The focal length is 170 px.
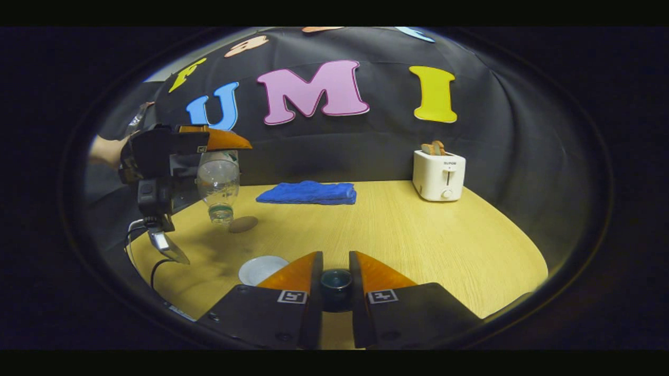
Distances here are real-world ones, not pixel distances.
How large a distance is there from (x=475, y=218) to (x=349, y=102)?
0.564m

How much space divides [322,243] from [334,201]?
19.4 centimetres

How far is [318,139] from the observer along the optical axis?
583 millimetres

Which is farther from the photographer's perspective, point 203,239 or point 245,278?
point 203,239

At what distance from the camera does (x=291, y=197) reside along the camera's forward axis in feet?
1.797

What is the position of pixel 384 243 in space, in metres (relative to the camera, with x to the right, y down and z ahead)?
(0.102, 0.128, 0.315)

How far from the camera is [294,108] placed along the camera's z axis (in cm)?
53.1

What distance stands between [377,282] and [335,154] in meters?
0.564

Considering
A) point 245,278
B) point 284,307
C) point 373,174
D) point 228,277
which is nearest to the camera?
point 284,307

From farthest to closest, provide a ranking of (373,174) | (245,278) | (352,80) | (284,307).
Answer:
(373,174) → (352,80) → (245,278) → (284,307)

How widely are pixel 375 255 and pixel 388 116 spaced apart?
19.69 inches

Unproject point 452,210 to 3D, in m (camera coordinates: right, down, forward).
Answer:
(0.331, 0.071, 0.387)

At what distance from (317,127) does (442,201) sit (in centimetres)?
50.2

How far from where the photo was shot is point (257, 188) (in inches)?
27.48

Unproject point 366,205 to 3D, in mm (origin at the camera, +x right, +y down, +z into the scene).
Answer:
(95, 59, 484)

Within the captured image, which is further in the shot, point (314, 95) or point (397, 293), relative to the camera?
point (314, 95)

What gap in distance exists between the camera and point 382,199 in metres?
0.509

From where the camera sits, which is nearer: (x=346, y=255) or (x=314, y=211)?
(x=346, y=255)

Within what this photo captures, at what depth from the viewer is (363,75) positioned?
45.8 centimetres

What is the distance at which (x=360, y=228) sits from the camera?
0.378 metres

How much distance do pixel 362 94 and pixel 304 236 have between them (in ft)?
1.752

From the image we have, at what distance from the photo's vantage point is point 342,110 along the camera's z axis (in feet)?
1.715

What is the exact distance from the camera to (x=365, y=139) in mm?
572
